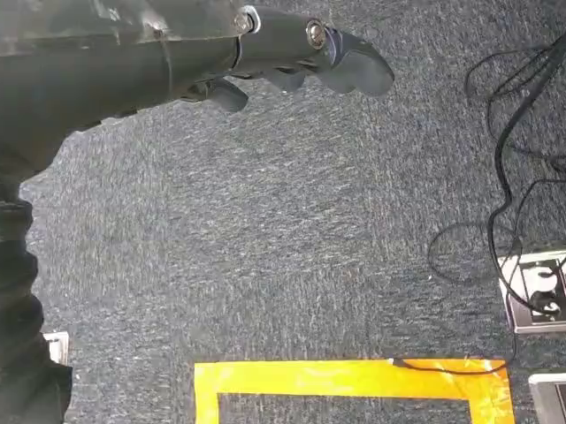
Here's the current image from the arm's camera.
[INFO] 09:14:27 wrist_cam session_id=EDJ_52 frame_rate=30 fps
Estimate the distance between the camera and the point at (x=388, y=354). Along the camera's viewing axis, the point at (x=388, y=354) is 0.616 metres out.
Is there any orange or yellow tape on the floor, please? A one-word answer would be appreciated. Yes
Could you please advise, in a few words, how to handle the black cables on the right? Lift gently, avoiding snags or tugging.
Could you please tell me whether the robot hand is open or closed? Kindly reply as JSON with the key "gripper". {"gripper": "open"}
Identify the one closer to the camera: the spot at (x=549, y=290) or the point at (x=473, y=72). Weighing the spot at (x=549, y=290) against the point at (x=473, y=72) for camera distance, the nearer is the spot at (x=549, y=290).
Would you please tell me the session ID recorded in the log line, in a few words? The session ID is EDJ_52.
